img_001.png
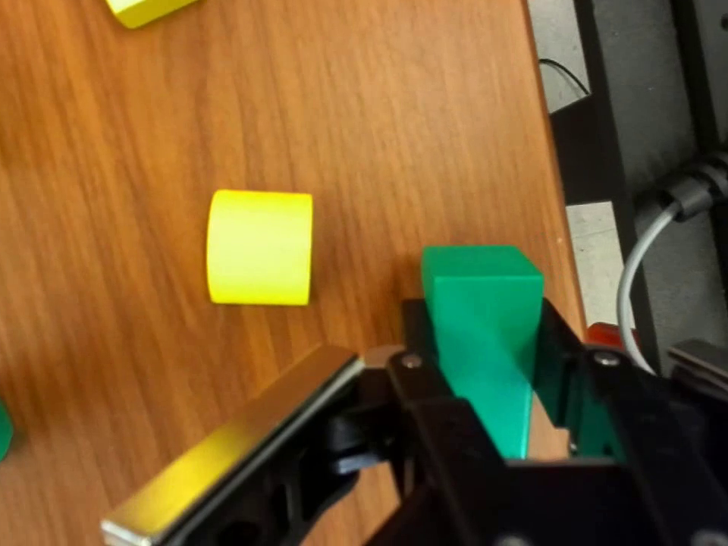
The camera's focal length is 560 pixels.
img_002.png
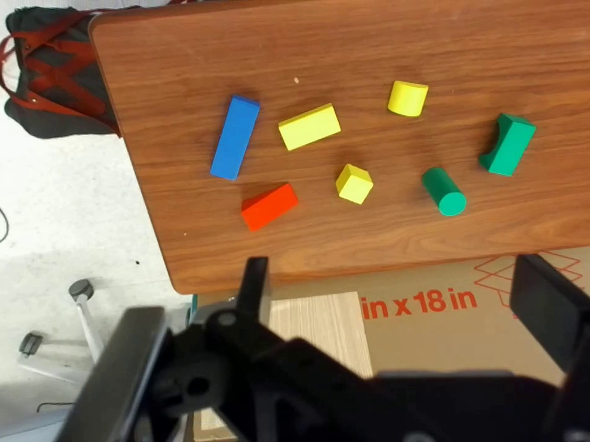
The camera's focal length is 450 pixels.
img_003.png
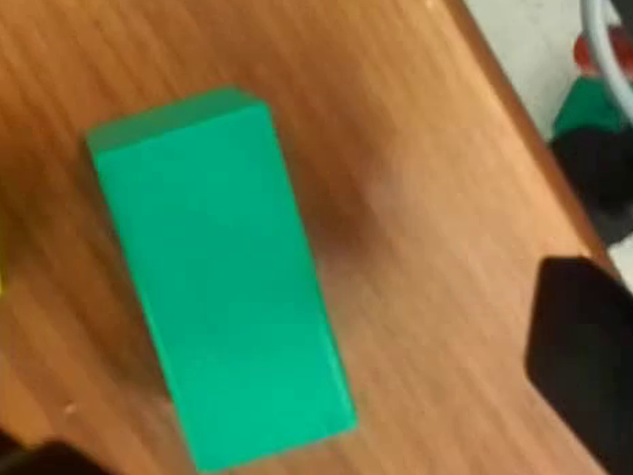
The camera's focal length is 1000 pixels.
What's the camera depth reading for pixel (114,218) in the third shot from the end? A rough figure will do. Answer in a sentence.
Seen from the camera, pixel (114,218) in the third shot from the end lies at a depth of 194 mm.
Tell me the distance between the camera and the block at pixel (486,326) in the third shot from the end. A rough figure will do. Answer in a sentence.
In camera coordinates, the block at pixel (486,326) in the third shot from the end has a depth of 155 mm.
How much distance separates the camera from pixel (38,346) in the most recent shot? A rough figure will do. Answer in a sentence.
Judging by eye, pixel (38,346) in the most recent shot is 204 mm from the camera.
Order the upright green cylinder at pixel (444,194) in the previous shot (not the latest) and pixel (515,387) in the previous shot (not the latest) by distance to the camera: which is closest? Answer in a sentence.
Between the upright green cylinder at pixel (444,194) in the previous shot (not the latest) and pixel (515,387) in the previous shot (not the latest), the one closer to the camera is pixel (515,387) in the previous shot (not the latest).
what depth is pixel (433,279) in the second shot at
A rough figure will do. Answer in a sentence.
Pixel (433,279) in the second shot appears at a camera distance of 606 mm.
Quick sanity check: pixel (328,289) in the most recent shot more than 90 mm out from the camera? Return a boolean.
true
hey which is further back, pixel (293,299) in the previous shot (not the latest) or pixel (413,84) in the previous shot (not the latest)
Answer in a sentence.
Between pixel (293,299) in the previous shot (not the latest) and pixel (413,84) in the previous shot (not the latest), the more distant from the lens is pixel (293,299) in the previous shot (not the latest).
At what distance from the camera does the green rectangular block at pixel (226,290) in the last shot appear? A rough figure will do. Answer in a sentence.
The green rectangular block at pixel (226,290) in the last shot lies at roughly 178 mm from the camera.
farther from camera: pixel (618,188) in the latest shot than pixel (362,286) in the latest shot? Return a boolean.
true
